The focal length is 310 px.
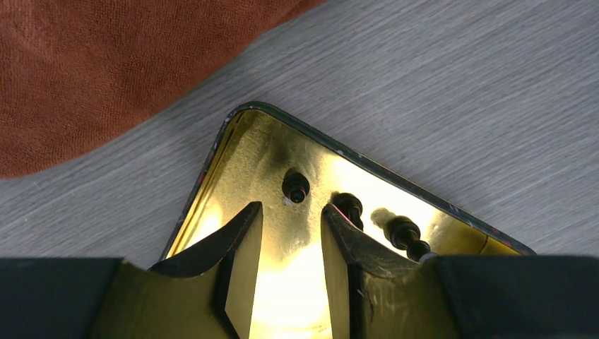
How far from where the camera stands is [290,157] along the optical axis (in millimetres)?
174

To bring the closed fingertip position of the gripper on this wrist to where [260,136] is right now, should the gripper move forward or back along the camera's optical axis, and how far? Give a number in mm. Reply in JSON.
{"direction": "forward", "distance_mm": 21}

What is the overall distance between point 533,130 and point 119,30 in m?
0.232

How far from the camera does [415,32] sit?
0.164 meters

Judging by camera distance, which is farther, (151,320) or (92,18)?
(92,18)

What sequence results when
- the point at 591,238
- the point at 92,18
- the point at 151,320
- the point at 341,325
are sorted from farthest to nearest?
the point at 591,238, the point at 92,18, the point at 341,325, the point at 151,320

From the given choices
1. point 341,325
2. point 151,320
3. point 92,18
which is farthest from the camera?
point 92,18

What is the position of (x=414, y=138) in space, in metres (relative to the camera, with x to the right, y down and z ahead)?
(0.069, -0.020, 0.178)

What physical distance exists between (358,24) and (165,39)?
0.099 metres

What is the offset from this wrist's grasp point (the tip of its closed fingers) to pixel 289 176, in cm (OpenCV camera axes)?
(0.0, -1.6, 2.4)

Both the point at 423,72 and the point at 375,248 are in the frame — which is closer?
the point at 375,248

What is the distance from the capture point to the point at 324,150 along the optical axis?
173mm

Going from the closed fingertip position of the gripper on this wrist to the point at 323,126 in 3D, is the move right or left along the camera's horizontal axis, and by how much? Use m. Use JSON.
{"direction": "right", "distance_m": 0.019}

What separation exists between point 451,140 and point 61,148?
0.215 metres

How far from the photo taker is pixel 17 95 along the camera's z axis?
6.09 inches

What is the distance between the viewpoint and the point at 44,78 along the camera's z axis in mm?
154

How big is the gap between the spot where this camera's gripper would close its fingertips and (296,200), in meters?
0.016

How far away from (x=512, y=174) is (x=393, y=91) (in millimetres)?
91

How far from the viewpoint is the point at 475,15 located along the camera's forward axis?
16.3 cm

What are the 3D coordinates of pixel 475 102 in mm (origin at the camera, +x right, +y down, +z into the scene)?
(103, -41, 174)

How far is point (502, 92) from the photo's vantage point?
0.173 metres

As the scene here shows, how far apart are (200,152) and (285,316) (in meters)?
0.118

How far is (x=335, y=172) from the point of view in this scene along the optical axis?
0.581ft

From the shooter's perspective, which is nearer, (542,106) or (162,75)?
(162,75)

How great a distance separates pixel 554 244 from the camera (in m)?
0.197

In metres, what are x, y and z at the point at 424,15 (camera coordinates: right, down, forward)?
(0.069, -0.085, 0.162)

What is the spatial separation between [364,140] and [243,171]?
7.2cm
